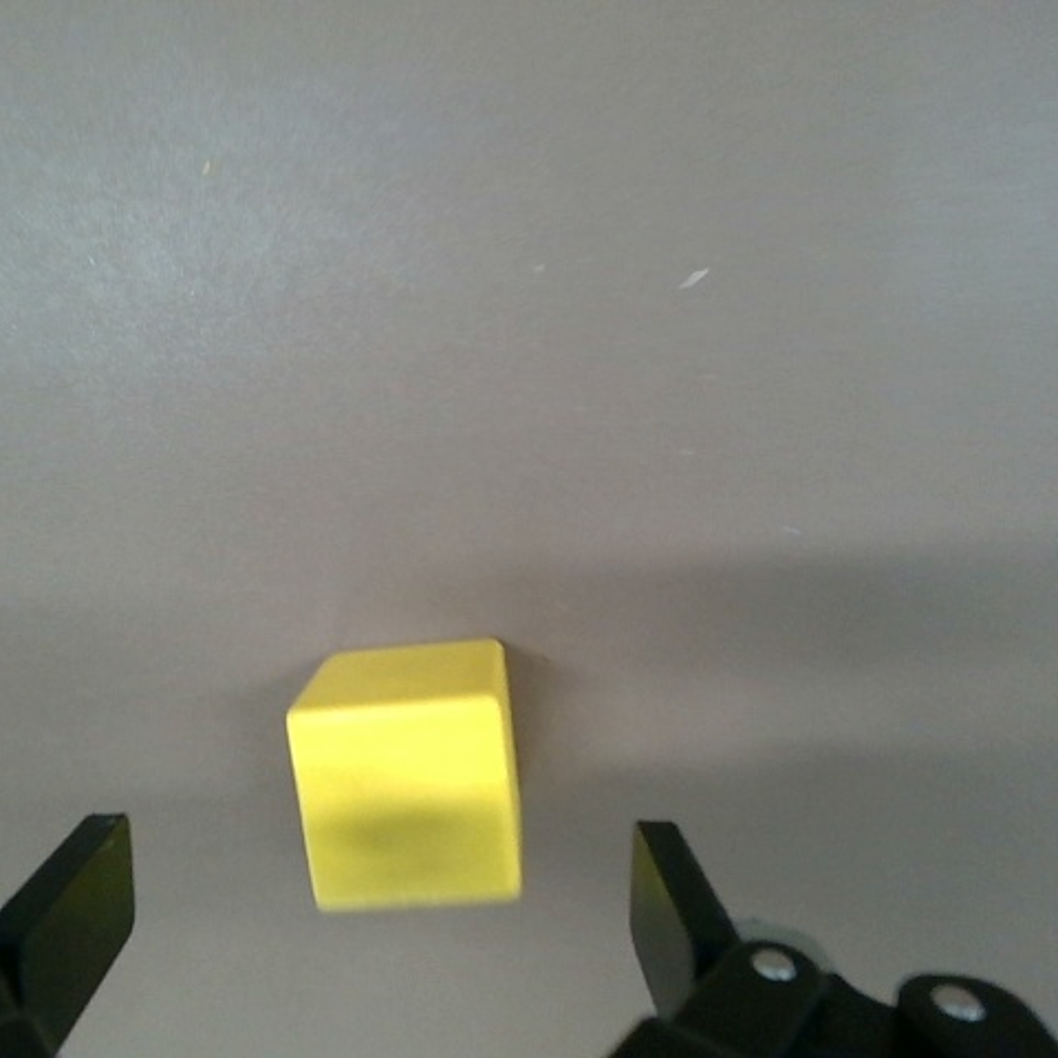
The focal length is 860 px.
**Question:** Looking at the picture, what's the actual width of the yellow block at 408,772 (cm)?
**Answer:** It measures about 5.0 centimetres.

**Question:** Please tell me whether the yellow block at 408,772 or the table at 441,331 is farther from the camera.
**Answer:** That would be the table.

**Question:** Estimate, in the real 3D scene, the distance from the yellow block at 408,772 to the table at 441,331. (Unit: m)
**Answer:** ~0.112 metres

